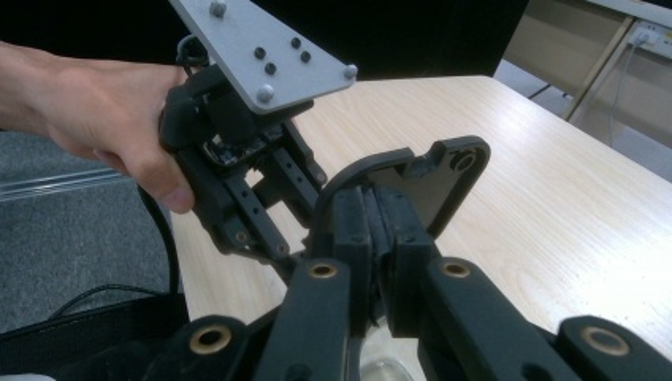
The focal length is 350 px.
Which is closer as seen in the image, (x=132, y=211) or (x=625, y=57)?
(x=132, y=211)

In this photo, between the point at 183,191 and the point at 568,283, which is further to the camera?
the point at 568,283

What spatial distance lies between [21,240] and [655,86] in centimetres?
224.2

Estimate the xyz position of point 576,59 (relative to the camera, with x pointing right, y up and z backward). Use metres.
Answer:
(1.090, 0.592, -1.548)

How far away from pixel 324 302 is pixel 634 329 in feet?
1.074

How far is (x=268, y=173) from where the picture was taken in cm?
19.5

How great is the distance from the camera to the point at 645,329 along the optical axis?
0.882ft

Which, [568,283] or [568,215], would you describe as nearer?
[568,283]

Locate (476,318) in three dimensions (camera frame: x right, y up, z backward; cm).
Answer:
(2.3, -2.1, -5.5)

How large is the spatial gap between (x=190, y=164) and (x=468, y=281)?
0.428 ft

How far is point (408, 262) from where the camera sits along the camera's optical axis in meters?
0.073

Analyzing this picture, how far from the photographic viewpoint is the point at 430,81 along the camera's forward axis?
0.580 m

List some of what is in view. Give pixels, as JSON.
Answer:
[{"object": "hinged flip lid", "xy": [433, 180]}]

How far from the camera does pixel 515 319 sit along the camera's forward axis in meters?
0.055

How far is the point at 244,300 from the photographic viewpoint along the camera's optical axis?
0.783 feet

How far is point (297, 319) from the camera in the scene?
0.055 meters

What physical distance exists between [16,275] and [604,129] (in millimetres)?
2188

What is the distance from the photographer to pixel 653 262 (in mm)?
328
